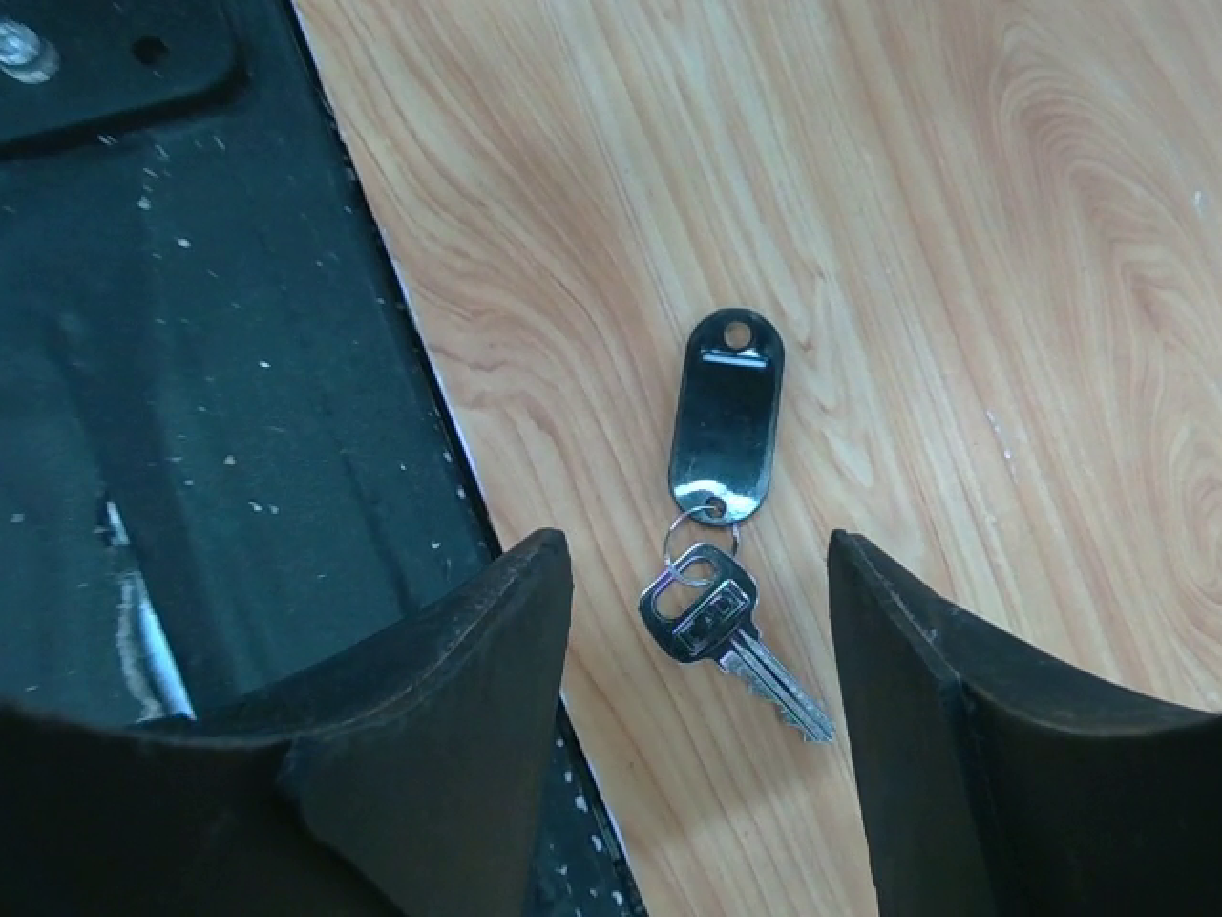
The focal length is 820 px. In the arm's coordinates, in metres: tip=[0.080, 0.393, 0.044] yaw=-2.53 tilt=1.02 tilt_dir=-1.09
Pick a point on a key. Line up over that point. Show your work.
Key: pixel (711, 631)
Spot straight below the gripper: (652, 554)
Gap right in the picture ≈ 0.013 m
Gap up in the picture ≈ -0.016 m
Picture right, in the arm's axes = (cos(yaw), sin(yaw)) = (cos(-2.53), sin(-2.53)) = (-0.819, -0.574)
Picture up, in the arm's axes = (-sin(yaw), cos(yaw)) = (0.574, -0.819)
Move = gap right × picture right + gap up × picture up = 0.013 × (-0.819, -0.574) + (-0.016) × (0.574, -0.819) = (-0.020, 0.006) m
Goal = tip + move = (0.080, 0.393) + (-0.020, 0.006) = (0.060, 0.399) m
Distance to move = √((-0.020)² + 0.006²) = 0.021 m
Already lined up (within 0.02 m)? 0.021 ≥ 0.02, so no
